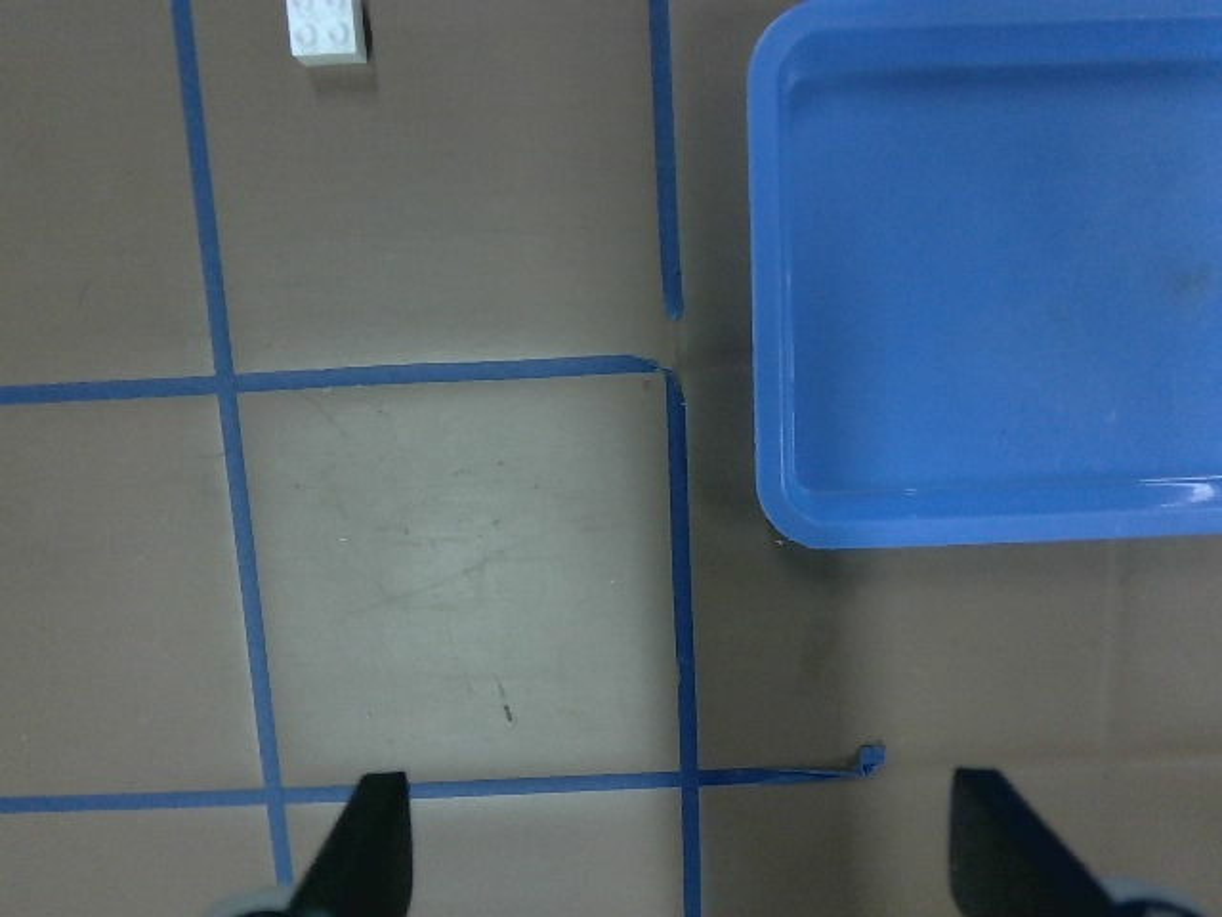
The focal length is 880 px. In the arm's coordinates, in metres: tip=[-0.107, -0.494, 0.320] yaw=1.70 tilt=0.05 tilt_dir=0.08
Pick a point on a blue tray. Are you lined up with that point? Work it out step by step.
Blue tray: pixel (986, 180)
Going straight down, the gripper lands at: (640, 471)
Offset right in the picture ≈ 0.179 m
Offset up in the picture ≈ 0.153 m
Picture right, in the arm's axes = (cos(yaw), sin(yaw)) = (cos(1.70), sin(1.70)) = (-0.129, 0.992)
Picture up, in the arm's axes = (-sin(yaw), cos(yaw)) = (-0.992, -0.129)
Move = offset right × picture right + offset up × picture up = 0.179 × (-0.129, 0.992) + 0.153 × (-0.992, -0.129) = (-0.175, 0.158) m
Goal = tip + move = (-0.107, -0.494) + (-0.175, 0.158) = (-0.282, -0.336) m
Length of the move = √((-0.175)² + 0.158²) = 0.236 m
Lined up (within 0.02 m)? 0.236 ≥ 0.02, so no
